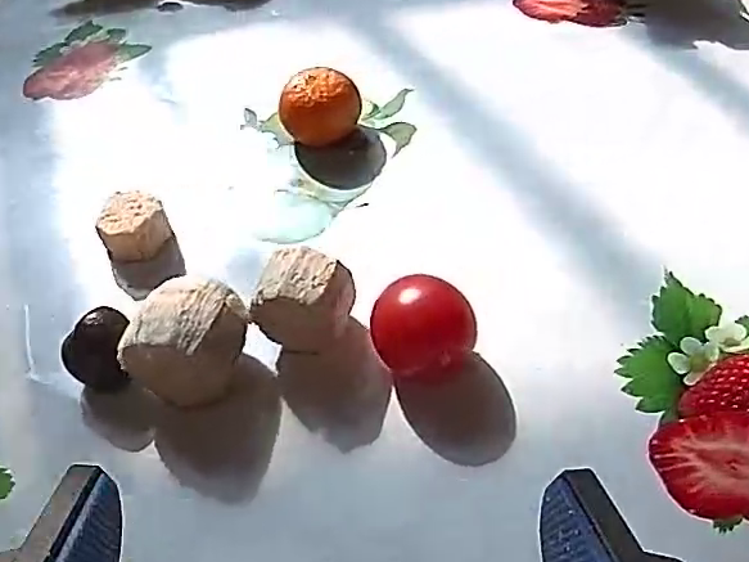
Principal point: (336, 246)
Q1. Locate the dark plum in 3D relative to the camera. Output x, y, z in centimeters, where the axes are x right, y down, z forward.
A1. (-7.1, 2.3, 23.5)

